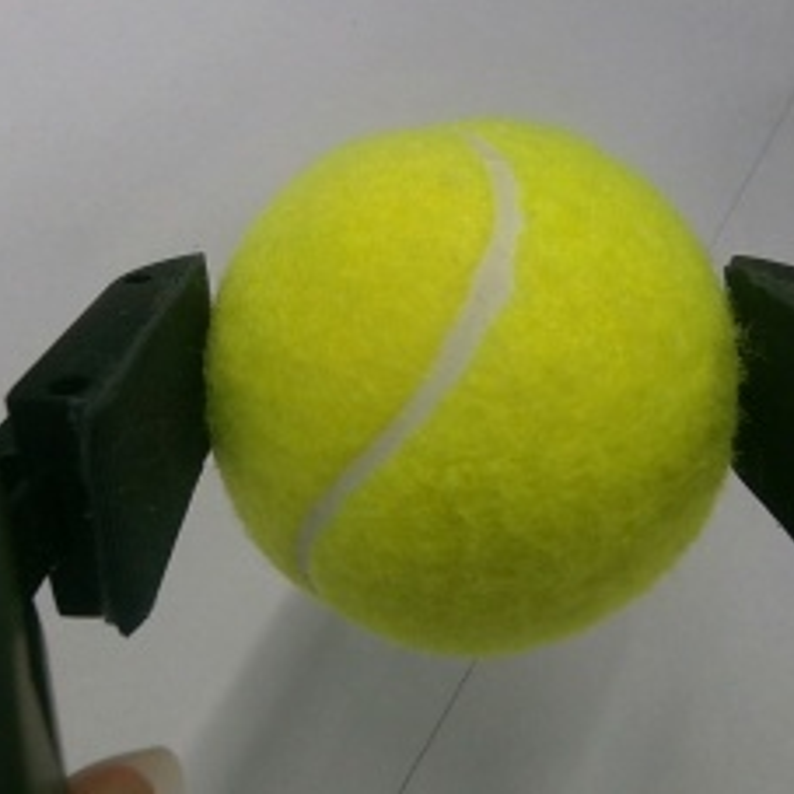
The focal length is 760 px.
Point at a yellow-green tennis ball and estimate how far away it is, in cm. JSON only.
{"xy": [473, 369], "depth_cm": 6.8}
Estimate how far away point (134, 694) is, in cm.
15.2
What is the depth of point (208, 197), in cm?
21.1
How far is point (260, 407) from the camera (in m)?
0.077
